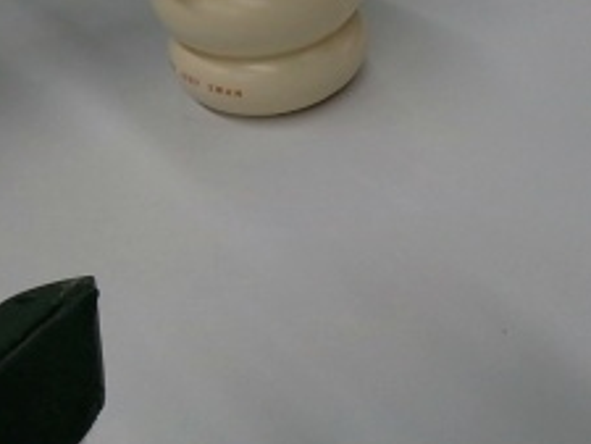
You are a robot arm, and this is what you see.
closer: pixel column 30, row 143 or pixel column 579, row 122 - Pixel column 579, row 122
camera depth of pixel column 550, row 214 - 222 mm
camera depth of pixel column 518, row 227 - 220 mm
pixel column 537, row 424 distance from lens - 166 mm
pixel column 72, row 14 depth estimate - 394 mm
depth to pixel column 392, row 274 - 212 mm
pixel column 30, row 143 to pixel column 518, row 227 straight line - 240 mm
